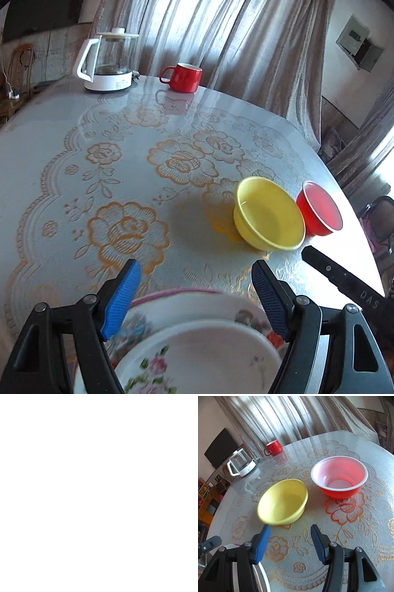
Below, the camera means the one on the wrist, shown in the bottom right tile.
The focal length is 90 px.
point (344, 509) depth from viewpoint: 15.9 centimeters
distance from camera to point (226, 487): 196.6 centimeters
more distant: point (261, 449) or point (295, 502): point (261, 449)
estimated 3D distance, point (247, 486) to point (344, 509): 42.0 centimeters
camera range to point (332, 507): 17.3 centimeters
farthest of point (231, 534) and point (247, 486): point (247, 486)
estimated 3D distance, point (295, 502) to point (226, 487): 255.0 centimeters
